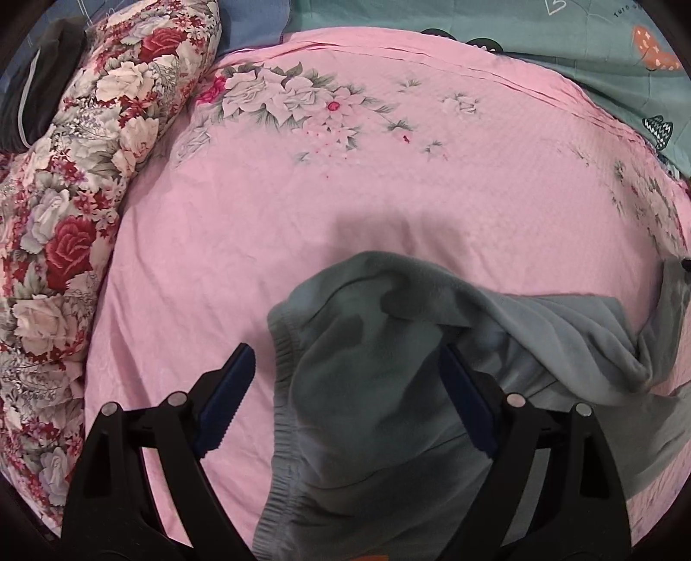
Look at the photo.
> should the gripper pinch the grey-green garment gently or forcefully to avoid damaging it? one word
Gently
> Find the distance between the pink floral bedsheet at <302, 206> and the camera. A rough figure will do.
0.21 metres
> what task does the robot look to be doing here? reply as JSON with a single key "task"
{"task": "handling or folding a garment on a bed"}
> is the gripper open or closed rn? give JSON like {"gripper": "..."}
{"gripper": "open"}
